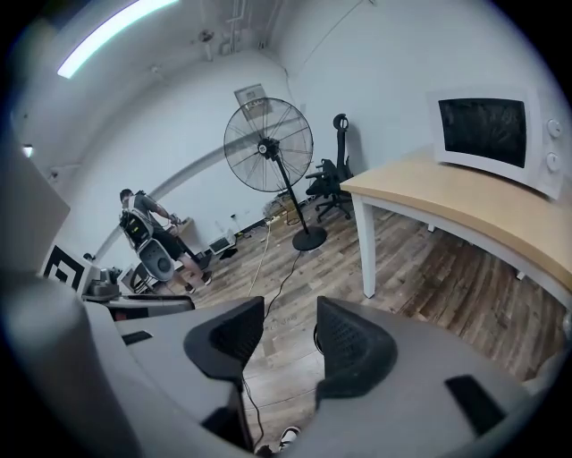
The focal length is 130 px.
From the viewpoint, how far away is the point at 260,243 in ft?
6.94

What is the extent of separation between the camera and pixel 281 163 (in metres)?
1.23

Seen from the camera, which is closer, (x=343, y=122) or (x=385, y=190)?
(x=385, y=190)

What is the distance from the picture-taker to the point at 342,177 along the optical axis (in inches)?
60.58

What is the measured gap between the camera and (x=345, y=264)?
1160 millimetres

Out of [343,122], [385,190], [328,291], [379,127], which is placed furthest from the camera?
[343,122]

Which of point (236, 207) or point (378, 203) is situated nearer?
point (378, 203)

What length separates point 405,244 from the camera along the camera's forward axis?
103.2cm

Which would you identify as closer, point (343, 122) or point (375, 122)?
point (375, 122)

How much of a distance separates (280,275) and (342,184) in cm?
111.3

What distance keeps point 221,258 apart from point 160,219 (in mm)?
1476

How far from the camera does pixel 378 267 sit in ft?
3.23

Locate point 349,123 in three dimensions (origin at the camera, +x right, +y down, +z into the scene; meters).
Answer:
(0.839, -1.461, 1.449)

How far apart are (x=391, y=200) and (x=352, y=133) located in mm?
1842

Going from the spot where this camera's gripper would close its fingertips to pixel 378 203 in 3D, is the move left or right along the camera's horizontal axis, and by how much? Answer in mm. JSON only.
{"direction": "right", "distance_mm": 304}

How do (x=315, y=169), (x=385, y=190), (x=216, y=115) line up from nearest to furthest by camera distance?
(x=385, y=190)
(x=216, y=115)
(x=315, y=169)

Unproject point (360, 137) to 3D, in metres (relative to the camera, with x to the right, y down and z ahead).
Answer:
(0.954, -1.246, 1.439)

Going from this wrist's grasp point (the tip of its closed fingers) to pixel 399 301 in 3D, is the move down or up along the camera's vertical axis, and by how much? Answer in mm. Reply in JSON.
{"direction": "down", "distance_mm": 394}

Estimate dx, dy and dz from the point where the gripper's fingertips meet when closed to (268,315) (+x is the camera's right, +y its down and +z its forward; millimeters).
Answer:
(-143, 616, 917)

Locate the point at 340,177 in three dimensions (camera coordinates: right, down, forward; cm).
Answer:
(66.3, -68.6, 155.0)

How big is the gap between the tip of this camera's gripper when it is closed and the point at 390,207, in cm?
42.4

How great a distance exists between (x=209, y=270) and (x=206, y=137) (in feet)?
7.43

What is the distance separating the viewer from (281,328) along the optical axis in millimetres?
888

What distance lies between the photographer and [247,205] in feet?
8.42

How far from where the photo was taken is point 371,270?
677mm

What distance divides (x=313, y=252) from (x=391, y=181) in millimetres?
1172

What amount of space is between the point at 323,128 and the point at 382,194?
90.08 inches
